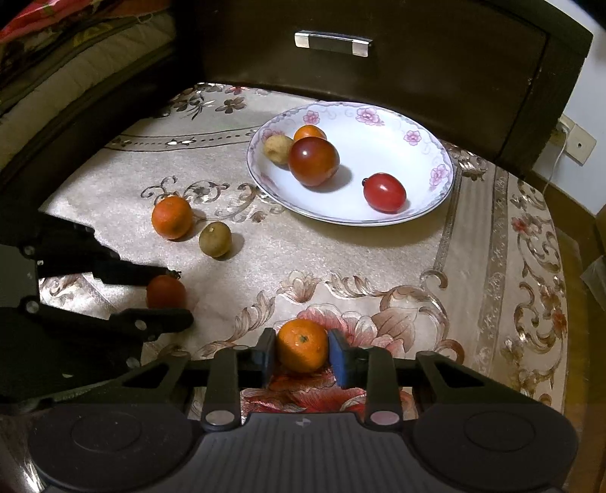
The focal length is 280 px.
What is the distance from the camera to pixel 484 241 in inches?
8.13

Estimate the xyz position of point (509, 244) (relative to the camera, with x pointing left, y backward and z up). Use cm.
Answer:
(-18.3, -20.3, 2.1)

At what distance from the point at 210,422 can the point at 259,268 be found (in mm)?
147

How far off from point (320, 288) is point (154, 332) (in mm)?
109

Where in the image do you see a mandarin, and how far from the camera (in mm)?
(302, 343), 126 mm

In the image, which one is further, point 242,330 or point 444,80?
point 444,80

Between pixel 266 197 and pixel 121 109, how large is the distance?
0.30 metres

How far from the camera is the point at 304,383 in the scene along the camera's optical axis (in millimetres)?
154

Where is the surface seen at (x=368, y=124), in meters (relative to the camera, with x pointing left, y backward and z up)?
(-0.068, -0.266, 0.153)

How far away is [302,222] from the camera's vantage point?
21.8 centimetres

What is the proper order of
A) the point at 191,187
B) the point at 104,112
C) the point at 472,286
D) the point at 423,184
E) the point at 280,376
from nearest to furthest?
the point at 280,376
the point at 472,286
the point at 423,184
the point at 191,187
the point at 104,112

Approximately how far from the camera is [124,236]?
21.2 centimetres

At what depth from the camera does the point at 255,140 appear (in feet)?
0.75

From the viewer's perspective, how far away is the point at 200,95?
1.129 feet

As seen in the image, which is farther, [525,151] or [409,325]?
[525,151]

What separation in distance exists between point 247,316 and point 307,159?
12.4cm

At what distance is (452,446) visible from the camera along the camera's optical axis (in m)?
0.04

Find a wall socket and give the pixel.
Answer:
[578, 144]

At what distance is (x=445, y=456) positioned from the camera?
0.137ft
